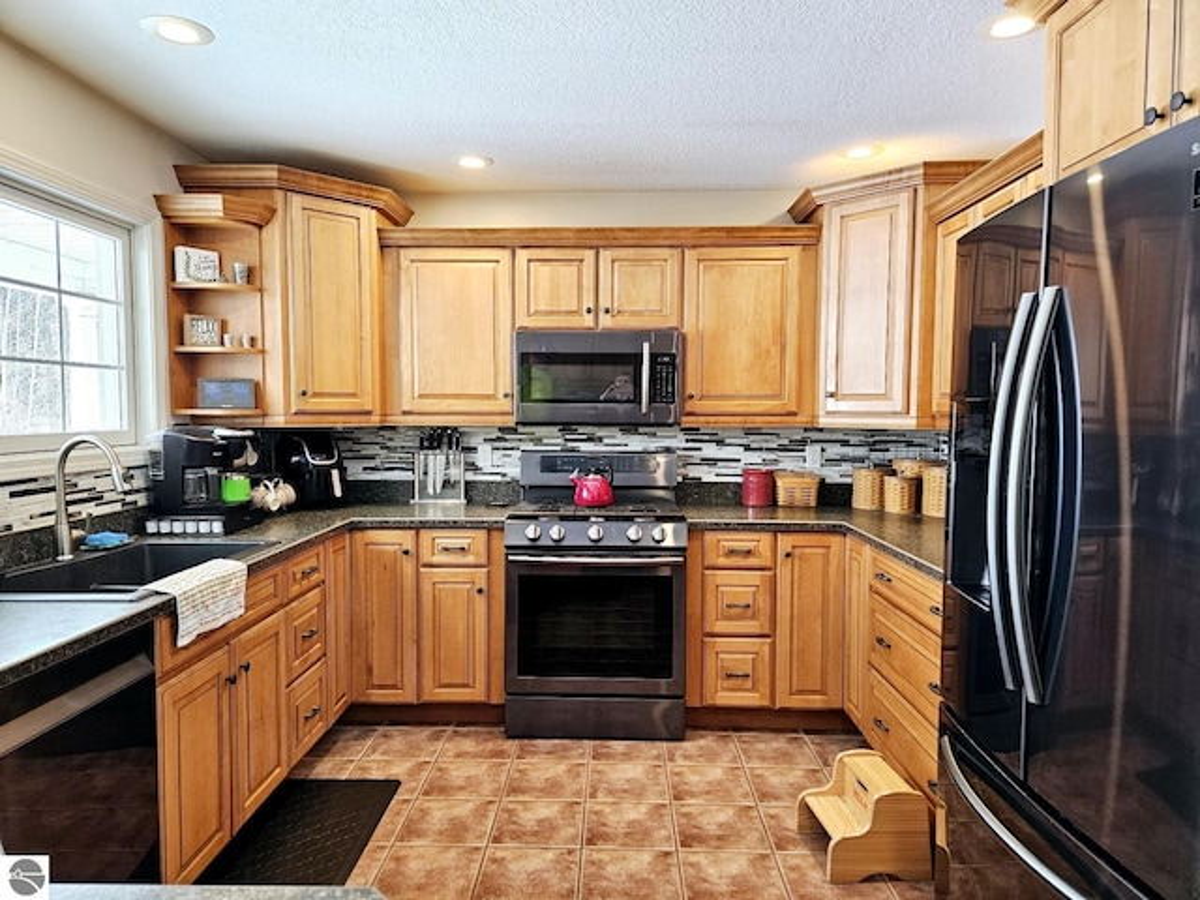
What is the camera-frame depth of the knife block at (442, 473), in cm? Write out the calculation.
Edges: (413, 476), (465, 476)
True size across the line of sight ≈ 26.5 cm
Size in pixels = 465 - 413 = 52 px
Focal length ≈ 690 px
Depth = focal length * true size / size in pixels = 690 * 26.5 / 52 = 351.6 cm
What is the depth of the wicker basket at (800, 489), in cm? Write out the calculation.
Edges: (775, 489), (819, 489)
True size across the line of sight ≈ 21.6 cm
Size in pixels = 819 - 775 = 44 px
Depth = focal length * true size / size in pixels = 690 * 21.6 / 44 = 338.7 cm
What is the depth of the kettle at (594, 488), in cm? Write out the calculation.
Edges: (573, 488), (612, 488)
True size across the line of sight ≈ 18.2 cm
Size in pixels = 612 - 573 = 39 px
Depth = focal length * true size / size in pixels = 690 * 18.2 / 39 = 322.0 cm
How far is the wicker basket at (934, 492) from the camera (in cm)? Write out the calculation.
Edges: (935, 465), (933, 518)
True size across the line of sight ≈ 23.2 cm
Size in pixels = sqrt((935 - 933)^2 + (518 - 465)^2) = 53 px
Depth = focal length * true size / size in pixels = 690 * 23.2 / 53 = 302.0 cm
